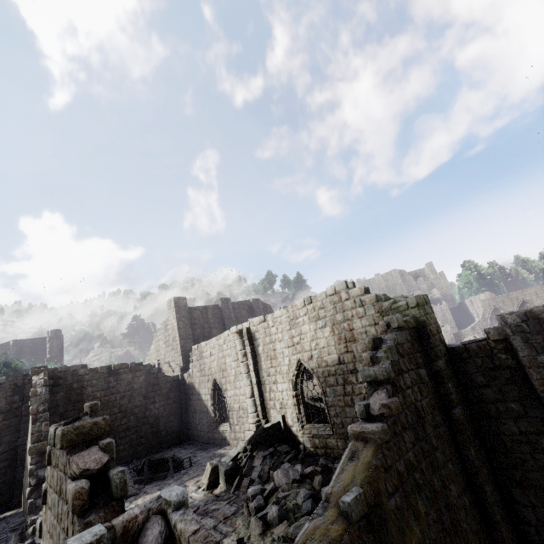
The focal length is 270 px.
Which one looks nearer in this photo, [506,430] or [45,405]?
[506,430]

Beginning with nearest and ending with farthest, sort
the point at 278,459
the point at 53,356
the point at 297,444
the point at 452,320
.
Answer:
the point at 278,459, the point at 297,444, the point at 53,356, the point at 452,320

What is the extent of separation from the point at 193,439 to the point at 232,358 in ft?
27.7

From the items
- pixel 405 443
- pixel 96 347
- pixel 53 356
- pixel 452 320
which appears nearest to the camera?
pixel 405 443

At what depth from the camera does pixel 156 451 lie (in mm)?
19625

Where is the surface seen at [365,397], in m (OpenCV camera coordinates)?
(3.72, 5.01, 10.87)

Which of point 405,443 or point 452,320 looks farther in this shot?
point 452,320

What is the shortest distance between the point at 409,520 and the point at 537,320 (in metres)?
6.84

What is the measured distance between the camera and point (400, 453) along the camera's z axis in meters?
6.39

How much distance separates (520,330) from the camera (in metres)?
8.39

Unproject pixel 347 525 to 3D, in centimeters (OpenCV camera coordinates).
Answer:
(131, 443, 475)

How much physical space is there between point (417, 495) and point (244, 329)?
11.4 m

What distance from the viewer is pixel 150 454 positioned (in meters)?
19.3

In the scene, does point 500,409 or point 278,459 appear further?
point 278,459

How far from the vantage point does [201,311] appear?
87.6 ft

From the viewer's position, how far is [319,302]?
1280 cm

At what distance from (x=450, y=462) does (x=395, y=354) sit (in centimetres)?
337

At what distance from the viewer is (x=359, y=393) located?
1103 centimetres

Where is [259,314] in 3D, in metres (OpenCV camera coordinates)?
(-1.41, 4.90, 31.05)

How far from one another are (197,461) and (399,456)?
1326cm

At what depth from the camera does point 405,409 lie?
23.7 ft

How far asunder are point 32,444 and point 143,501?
19.1ft

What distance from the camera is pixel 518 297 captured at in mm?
45562
